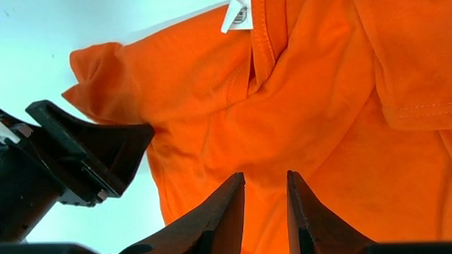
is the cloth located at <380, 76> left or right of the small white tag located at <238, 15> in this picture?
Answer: right
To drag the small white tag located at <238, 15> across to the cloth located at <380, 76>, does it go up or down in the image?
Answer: down
